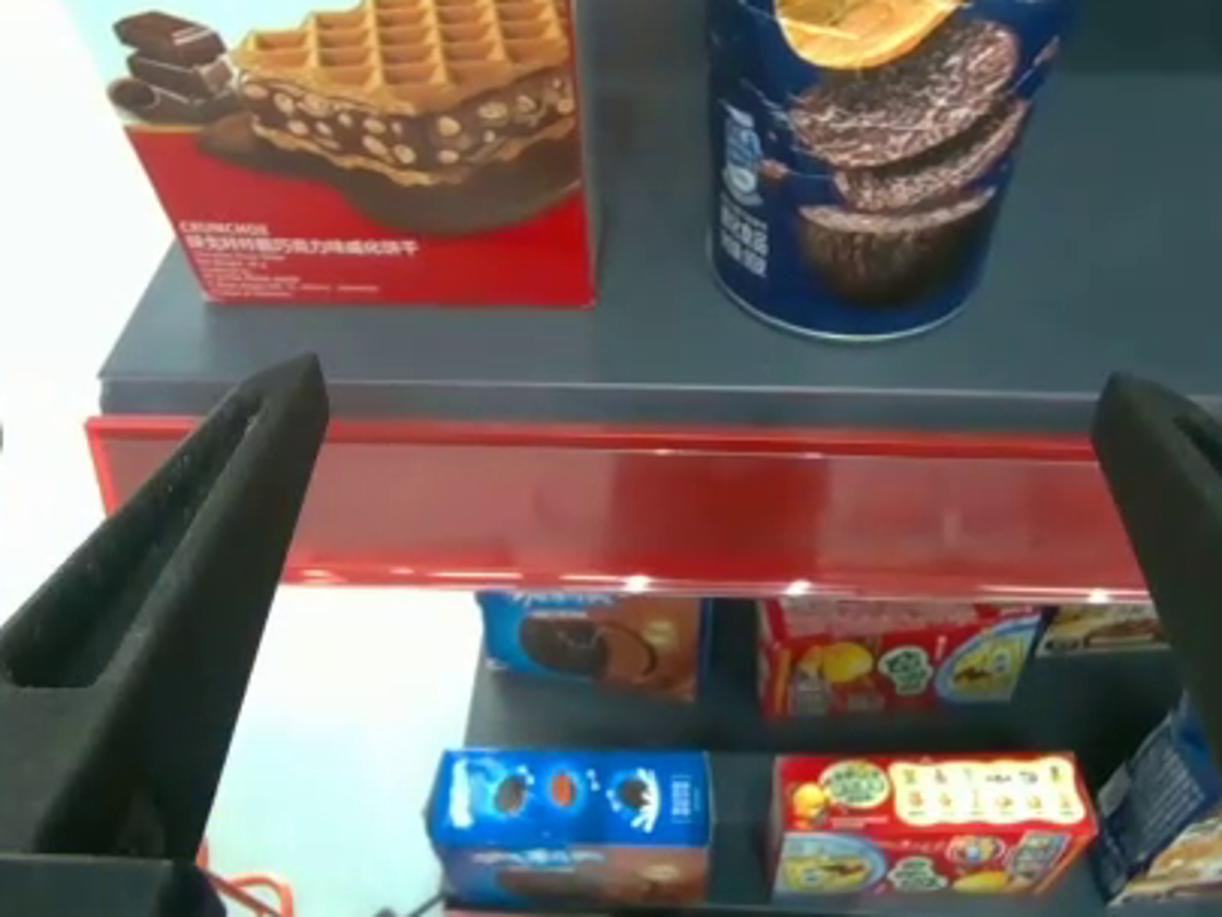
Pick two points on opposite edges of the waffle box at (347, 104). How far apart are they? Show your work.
Actual size ≈ 9.5 cm
Edge pixels: (107, 104), (574, 104)
Apparent size = 574 − 107 = 467 px
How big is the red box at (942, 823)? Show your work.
Actual size ≈ 15.4 cm
Edge pixels: (772, 826), (1095, 821)
Apparent size = √((1095 − 772)² + (826 − 821)²) = 323 px
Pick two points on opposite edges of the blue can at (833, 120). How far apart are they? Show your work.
Actual size ≈ 6.3 cm
Edge pixels: (710, 120), (1027, 120)
Apparent size = 1027 − 710 = 317 px
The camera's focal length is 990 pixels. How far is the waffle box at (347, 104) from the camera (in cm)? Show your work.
Depth = focal length × actual size / apparent size = 990 × 9.5 / 467 = 20.1 cm
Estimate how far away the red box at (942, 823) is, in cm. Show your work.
Depth = focal length × actual size / apparent size = 990 × 15.4 / 323 = 47.2 cm
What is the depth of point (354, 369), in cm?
22.1
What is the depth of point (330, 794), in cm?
55.7
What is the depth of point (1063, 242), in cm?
24.4
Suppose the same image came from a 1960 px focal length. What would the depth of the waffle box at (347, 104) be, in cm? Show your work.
Depth = focal length × actual size / apparent size = 1960 × 9.5 / 467 = 39.9 cm
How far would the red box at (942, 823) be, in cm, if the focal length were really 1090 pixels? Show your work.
Depth = focal length × actual size / apparent size = 1090 × 15.4 / 323 = 52.0 cm
